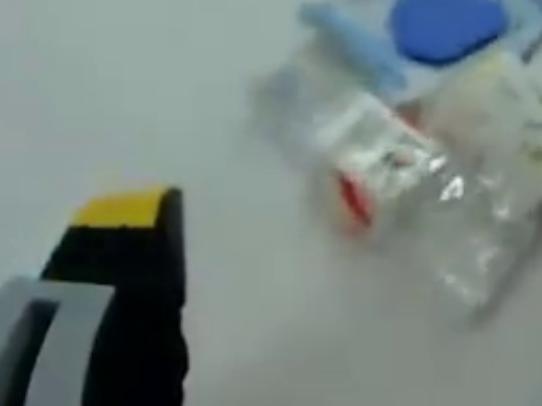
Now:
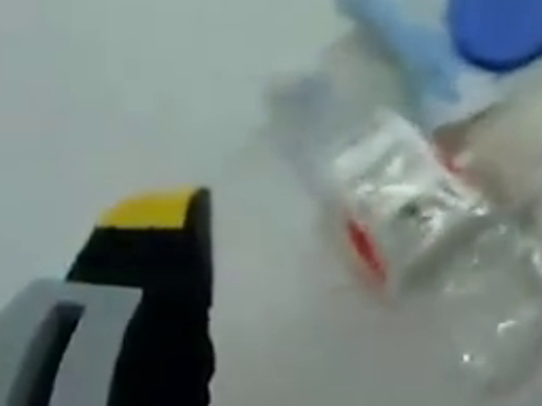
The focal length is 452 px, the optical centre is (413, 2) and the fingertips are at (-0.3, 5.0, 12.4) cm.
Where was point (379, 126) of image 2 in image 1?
[350, 102]
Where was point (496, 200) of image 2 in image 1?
[453, 152]
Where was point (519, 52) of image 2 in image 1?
[453, 50]
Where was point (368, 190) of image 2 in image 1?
[352, 149]
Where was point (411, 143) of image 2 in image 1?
[379, 113]
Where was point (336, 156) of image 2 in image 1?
[318, 128]
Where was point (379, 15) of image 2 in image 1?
[337, 23]
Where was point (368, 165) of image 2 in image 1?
[348, 130]
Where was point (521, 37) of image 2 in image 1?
[454, 39]
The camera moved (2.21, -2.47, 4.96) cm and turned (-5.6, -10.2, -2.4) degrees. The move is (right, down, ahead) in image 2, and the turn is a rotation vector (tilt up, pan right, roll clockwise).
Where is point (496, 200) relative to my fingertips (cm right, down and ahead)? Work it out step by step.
Same point in image 1: (453, 152)
Lens distortion: too large to triangulate
Depth ≈ 16.6 cm
Right of the camera ≈ 3.3 cm
Down from the camera ≈ 7.9 cm
From the fingertips = (right, down, depth) − fingertips = (3.3, 7.9, 16.6) − (-0.3, 5.0, 12.4) = (3.6, 2.9, 4.2) cm
Between the fingers? no
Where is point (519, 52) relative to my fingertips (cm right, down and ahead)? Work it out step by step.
Same point in image 1: (453, 50)
Lens distortion: small
Without the rotation = (453, 50) rotated by (5.6, 10.2, 2.4) degrees = (535, 10)
Shift in y = 10 − 52 = -42 px
Pixels from centre = 10 − 2 = 8 px
Depth = (focal length × move down − pixels from centre × move ahead) ÷ shift = (452 × (-2.47) − 8 × 4.96) ÷ (-42) = (-1116.44 − 39.68) ÷ (-42) = -1156.12 ÷ (-42) = 27.5 cm
Right of the camera = (x − centre x) × depth ÷ focal length = (519 − 413) × 27.5 ÷ 452 = 6.4 cm
Down from the camera = (y − centre y) × depth ÷ focal length = (52 − 2) × 27.5 ÷ 452 = 3.0 cm
From the fingertips = (right, down, depth) − fingertips = (6.4, 3.0, 27.5) − (-0.3, 5.0, 12.4) = (6.7, -2.0, 15.1) cm
Between the fingers? no
